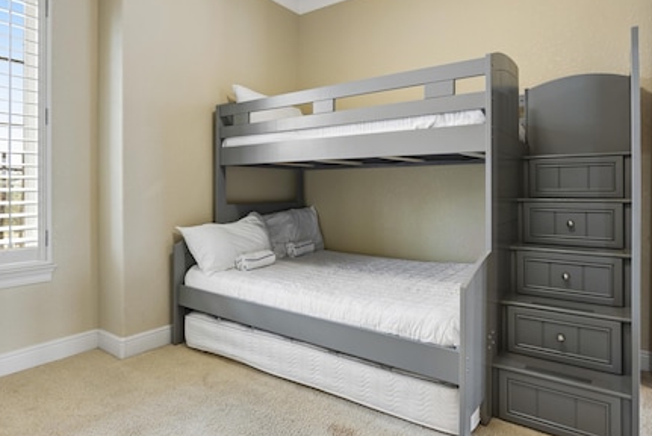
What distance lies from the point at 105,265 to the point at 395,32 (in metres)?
2.81

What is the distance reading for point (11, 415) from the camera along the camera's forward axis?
6.68 ft

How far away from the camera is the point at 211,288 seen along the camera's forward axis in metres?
2.77

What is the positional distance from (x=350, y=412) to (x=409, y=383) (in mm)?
343

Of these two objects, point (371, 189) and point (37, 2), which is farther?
point (371, 189)

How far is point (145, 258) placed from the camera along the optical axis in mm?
2811

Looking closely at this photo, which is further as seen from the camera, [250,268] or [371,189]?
[371,189]

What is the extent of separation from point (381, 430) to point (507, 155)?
1.46 m

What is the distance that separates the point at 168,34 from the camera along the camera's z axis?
9.34 ft

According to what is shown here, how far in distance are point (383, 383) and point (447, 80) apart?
1523mm

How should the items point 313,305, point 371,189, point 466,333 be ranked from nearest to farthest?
point 466,333, point 313,305, point 371,189

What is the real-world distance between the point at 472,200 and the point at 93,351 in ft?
9.14

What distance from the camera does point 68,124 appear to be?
2622 millimetres

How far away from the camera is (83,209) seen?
2744mm

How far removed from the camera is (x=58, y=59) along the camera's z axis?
8.31 feet

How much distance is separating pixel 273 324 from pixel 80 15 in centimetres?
230

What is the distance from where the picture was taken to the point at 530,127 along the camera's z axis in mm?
2757

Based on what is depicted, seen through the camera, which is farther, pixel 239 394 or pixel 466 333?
pixel 239 394

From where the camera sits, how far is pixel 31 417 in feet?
6.66

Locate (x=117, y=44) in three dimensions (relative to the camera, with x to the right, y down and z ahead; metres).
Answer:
(-1.33, -1.10, 2.60)

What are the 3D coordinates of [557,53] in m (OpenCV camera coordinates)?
(1.51, -1.09, 2.88)

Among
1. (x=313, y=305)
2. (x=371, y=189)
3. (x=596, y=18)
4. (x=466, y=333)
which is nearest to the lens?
(x=466, y=333)

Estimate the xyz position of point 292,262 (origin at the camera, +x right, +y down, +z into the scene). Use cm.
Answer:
(-25, 32, 322)
